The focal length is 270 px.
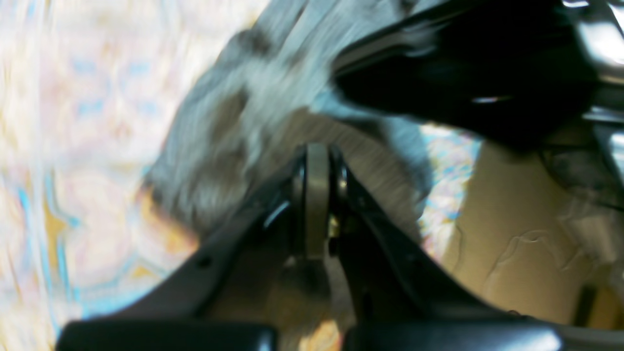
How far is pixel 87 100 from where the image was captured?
16.5 cm

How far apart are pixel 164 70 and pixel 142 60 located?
14mm

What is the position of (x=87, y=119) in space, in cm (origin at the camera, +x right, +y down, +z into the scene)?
(-14.5, -3.7, 16.5)

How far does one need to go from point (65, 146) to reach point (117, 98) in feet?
0.14

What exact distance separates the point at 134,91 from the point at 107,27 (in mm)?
45

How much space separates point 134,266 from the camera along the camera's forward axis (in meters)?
0.17

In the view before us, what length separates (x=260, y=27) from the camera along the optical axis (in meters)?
0.20

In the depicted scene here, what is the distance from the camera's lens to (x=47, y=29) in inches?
6.29

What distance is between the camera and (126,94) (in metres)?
0.17

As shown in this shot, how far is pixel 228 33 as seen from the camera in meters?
0.20

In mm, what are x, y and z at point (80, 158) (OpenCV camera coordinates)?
(-147, -12, 162)

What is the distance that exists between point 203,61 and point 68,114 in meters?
0.09

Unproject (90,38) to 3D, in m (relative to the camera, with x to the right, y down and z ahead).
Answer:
(-0.146, -0.090, 0.168)

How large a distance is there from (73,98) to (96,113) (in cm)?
1.5

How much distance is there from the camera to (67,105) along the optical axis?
16.2 centimetres

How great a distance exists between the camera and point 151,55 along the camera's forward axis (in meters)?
0.18

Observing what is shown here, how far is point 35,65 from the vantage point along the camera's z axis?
0.16m
